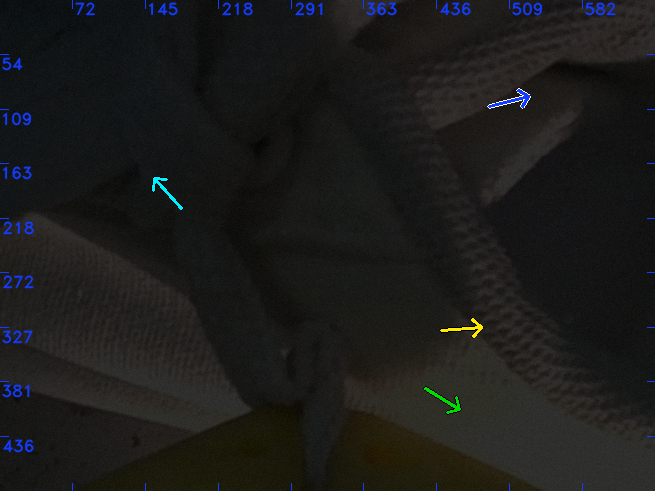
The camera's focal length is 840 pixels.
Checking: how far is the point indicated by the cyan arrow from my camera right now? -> 76 millimetres
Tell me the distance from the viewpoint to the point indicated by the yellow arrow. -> 76 millimetres
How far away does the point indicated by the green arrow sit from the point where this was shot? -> 84 millimetres
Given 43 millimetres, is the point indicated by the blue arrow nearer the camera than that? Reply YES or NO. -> NO
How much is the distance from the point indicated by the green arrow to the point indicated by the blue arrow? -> 33 millimetres
